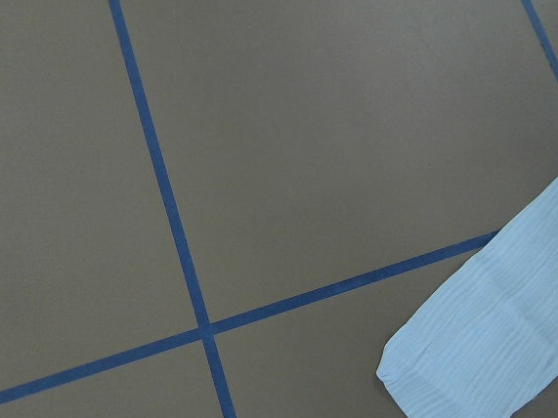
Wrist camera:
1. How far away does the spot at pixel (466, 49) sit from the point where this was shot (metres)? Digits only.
0.449
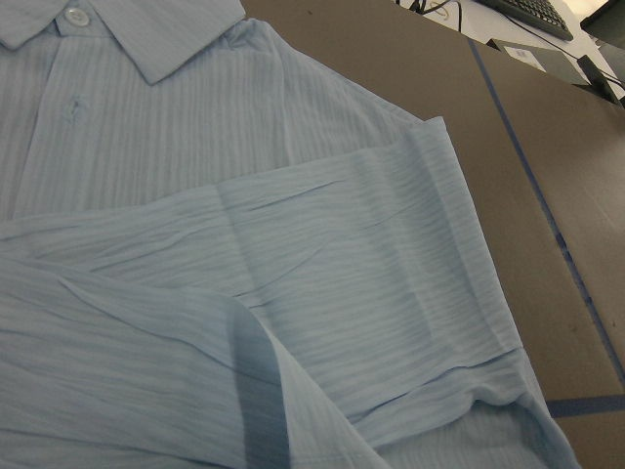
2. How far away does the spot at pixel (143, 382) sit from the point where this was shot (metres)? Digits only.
0.168
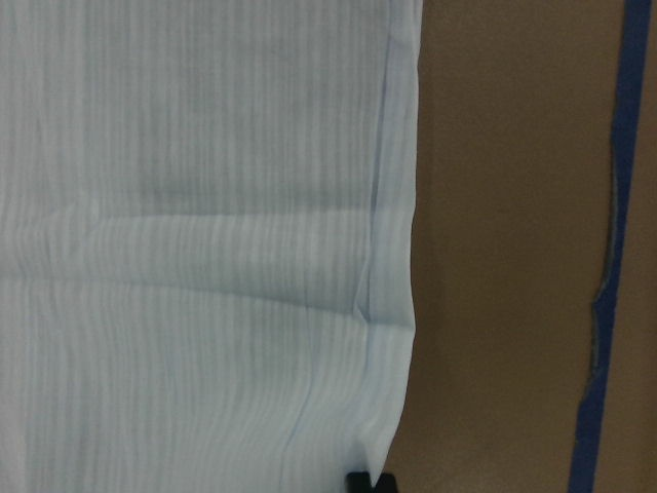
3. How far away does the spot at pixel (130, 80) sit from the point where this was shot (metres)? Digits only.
0.188
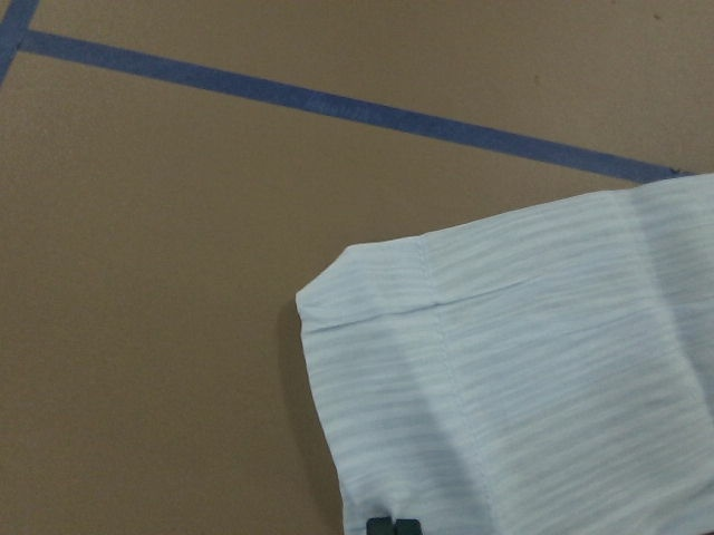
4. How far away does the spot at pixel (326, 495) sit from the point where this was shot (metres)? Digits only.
0.162
